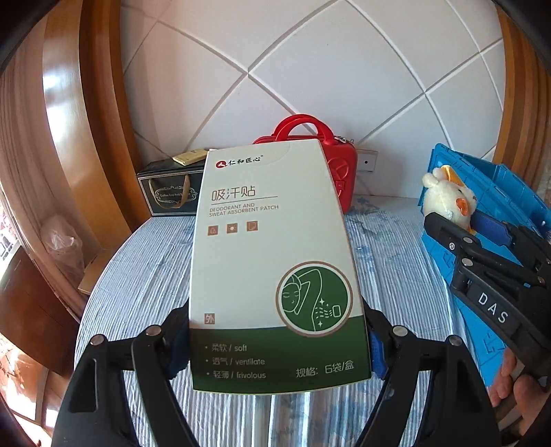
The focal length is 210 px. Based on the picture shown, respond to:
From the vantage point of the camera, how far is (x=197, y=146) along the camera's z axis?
669mm

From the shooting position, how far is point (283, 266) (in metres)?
0.090

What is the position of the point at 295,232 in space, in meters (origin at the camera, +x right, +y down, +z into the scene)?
(0.010, 0.000, 0.097)

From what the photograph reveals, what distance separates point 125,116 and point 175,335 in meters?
0.780

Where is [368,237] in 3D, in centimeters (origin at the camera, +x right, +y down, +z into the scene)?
(27.5, 1.3, 57.6)

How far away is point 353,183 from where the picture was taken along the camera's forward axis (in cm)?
56.4

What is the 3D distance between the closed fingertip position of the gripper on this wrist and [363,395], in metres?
0.331

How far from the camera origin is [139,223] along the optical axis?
767mm

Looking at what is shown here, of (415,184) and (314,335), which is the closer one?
(314,335)

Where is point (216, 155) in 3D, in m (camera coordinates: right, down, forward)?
(-0.037, -0.049, 0.126)

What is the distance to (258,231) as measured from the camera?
9.8 cm

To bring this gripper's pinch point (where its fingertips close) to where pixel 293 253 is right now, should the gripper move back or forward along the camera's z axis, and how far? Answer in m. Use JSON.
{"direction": "back", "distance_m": 0.038}

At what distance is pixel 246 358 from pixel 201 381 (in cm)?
2.3

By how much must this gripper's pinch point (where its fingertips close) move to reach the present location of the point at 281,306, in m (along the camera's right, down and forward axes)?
(0.003, -0.005, -0.049)

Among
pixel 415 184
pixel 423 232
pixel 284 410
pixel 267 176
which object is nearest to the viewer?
pixel 267 176

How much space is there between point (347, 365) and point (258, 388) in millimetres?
36

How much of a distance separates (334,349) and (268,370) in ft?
0.089

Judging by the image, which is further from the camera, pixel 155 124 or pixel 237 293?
pixel 155 124

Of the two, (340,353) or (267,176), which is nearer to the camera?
(340,353)

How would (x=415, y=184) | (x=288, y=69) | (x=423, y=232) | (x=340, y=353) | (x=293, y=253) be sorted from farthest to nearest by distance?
(x=415, y=184)
(x=423, y=232)
(x=288, y=69)
(x=293, y=253)
(x=340, y=353)

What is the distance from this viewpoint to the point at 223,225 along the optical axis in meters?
0.101

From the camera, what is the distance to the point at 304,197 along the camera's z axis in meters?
0.106

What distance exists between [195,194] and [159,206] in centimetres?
16.1

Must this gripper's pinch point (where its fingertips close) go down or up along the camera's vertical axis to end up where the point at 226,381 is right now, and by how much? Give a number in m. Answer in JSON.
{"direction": "down", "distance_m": 0.025}

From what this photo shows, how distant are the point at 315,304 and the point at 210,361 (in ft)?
0.162

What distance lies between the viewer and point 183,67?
0.475 meters

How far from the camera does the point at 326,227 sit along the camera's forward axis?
3.84 inches
